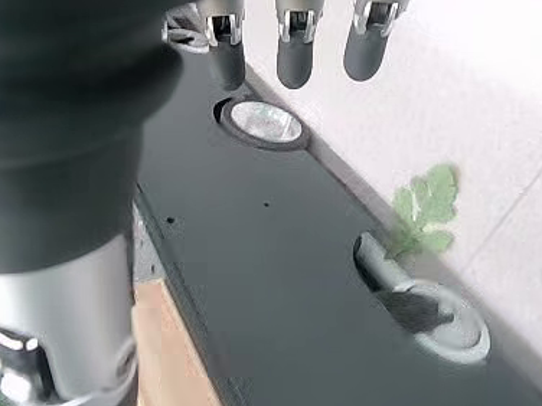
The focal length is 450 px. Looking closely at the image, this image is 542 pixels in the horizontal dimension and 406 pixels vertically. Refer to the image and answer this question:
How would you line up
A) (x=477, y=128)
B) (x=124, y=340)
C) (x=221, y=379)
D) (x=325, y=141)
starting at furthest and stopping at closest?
(x=325, y=141), (x=477, y=128), (x=221, y=379), (x=124, y=340)

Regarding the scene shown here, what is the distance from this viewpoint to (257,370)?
446 millimetres

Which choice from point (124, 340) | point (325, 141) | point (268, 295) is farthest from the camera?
point (325, 141)

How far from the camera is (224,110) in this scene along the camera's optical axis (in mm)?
899

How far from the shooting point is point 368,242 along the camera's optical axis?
68.8cm

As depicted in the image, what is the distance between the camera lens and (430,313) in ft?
1.992

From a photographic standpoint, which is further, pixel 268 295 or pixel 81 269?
pixel 268 295

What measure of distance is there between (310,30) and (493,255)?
567mm

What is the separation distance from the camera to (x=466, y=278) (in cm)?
68.8

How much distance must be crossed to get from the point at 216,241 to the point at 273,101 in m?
0.547

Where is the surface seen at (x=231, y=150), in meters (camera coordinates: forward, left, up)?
(0.780, 0.068, 0.091)

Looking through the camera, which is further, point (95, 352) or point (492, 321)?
point (492, 321)

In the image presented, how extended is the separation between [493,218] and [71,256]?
674 millimetres

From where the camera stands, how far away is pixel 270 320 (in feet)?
1.655

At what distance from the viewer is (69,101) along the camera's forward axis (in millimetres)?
52

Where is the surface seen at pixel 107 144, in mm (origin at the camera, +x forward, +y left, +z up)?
(59, 22, 8)

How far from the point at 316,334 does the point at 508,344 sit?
10.92 inches

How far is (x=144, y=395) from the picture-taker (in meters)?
0.387

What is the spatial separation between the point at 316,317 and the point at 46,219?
495mm

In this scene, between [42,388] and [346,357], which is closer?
[42,388]

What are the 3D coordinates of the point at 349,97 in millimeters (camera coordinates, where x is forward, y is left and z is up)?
(850, -142, 195)

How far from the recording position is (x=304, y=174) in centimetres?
79.1

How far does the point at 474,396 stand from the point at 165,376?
1.095 feet
